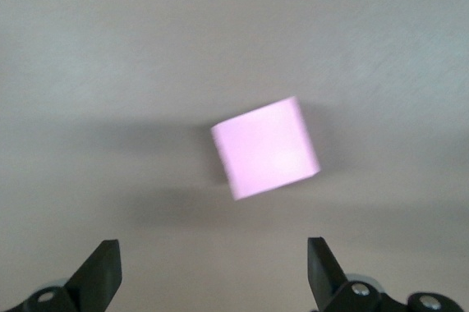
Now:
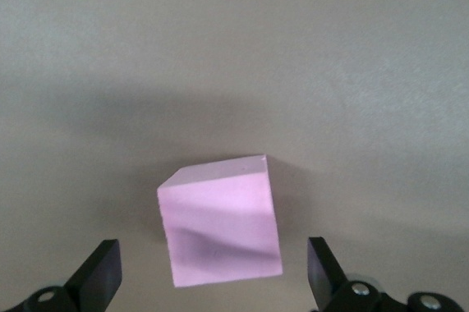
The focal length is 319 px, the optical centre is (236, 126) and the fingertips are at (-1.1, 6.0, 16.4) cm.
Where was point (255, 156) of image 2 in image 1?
[286, 98]
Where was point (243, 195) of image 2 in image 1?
[282, 129]
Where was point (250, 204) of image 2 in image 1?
[289, 135]
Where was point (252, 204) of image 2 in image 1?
[291, 135]
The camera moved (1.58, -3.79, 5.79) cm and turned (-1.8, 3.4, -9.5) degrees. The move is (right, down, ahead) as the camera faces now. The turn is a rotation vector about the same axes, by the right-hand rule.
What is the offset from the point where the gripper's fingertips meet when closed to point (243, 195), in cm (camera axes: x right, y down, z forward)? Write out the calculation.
Match in image 1: (282, 129)
Lens distortion: small
Corrected for the turn = (282, 129) rotated by (1.8, -3.4, 9.5) degrees = (263, 125)
Parallax in y = 125 - 195 = -70 px
Pixels from centre = 125 - 126 = -1 px
Depth = (focal length * move down - pixels from centre * move ahead) / parallax = (319 * (-3.79) - (-1) * 5.79) / (-70) = (-1209.01 - (-5.79)) / (-70) = -1203.22 / (-70) = 17.2 cm
Right of the camera = (x - centre x) * depth / focal length = (243 - 236) * 17.2 / 319 = 0.4 cm
Down from the camera = (y - centre y) * depth / focal length = (195 - 126) * 17.2 / 319 = 3.7 cm
Offset = (right, down, depth) - fingertips = (0.4, 3.7, 17.2) - (-1.1, 6.0, 16.4) = (1.5, -2.3, 0.8) cm
Is that point where the fingertips would close? no
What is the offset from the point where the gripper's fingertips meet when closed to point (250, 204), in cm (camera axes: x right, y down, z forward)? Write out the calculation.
Match in image 1: (289, 135)
Lens distortion: small
Corrected for the turn = (289, 135) rotated by (1.8, -3.4, 9.5) degrees = (268, 132)
Parallax in y = 132 - 204 = -72 px
Pixels from centre = 132 - 126 = 6 px
Depth = (focal length * move down - pixels from centre * move ahead) / parallax = (319 * (-3.79) - 6 * 5.79) / (-72) = (-1209.01 - 34.74) / (-72) = -1243.75 / (-72) = 17.3 cm
Right of the camera = (x - centre x) * depth / focal length = (250 - 236) * 17.3 / 319 = 0.8 cm
Down from the camera = (y - centre y) * depth / focal length = (204 - 126) * 17.3 / 319 = 4.2 cm
Offset = (right, down, depth) - fingertips = (0.8, 4.2, 17.3) - (-1.1, 6.0, 16.4) = (1.9, -1.8, 0.9) cm
Is that point where the fingertips would close? maybe
